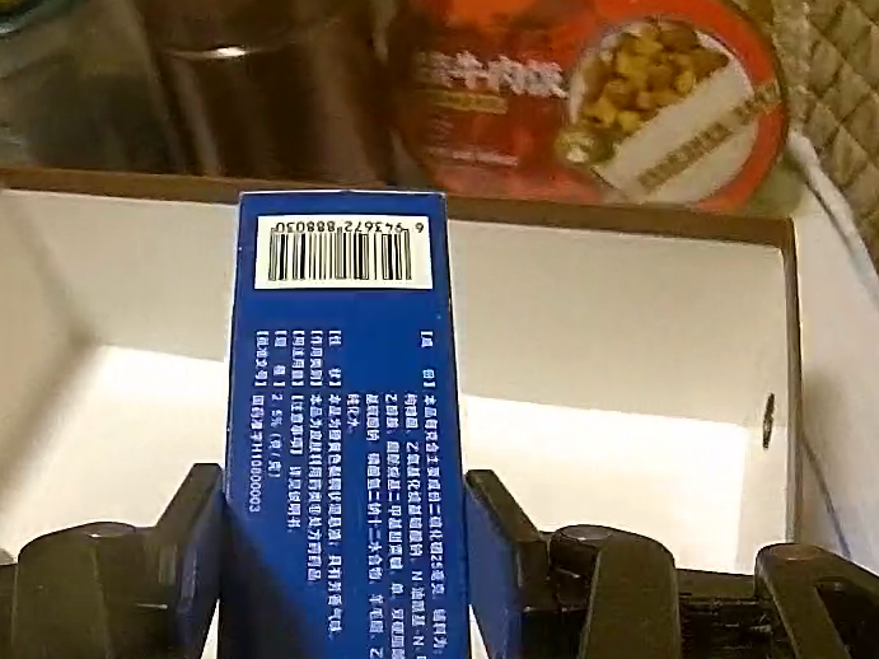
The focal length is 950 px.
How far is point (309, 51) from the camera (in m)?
0.427
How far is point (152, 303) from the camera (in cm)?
44.3
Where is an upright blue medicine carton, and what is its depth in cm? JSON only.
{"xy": [340, 401], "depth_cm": 13.7}
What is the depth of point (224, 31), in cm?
41.5
